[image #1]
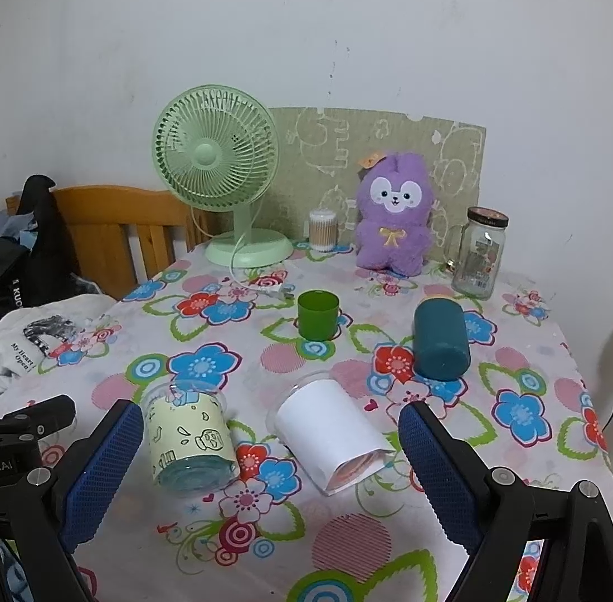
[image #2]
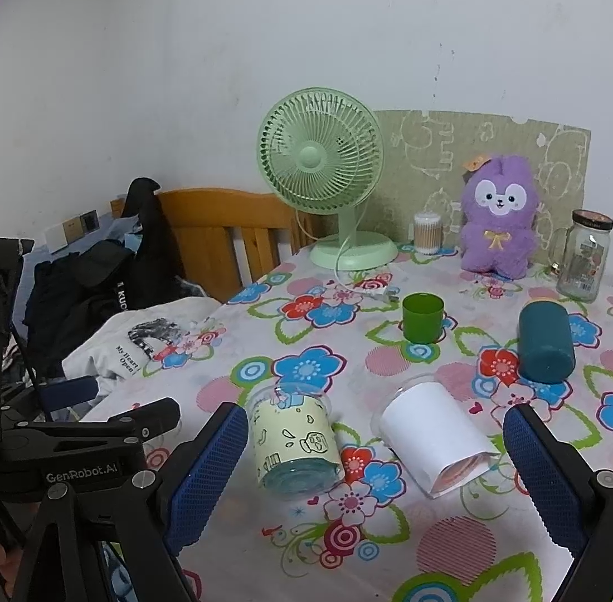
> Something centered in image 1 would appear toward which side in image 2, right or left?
right
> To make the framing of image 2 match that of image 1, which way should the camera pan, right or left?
right
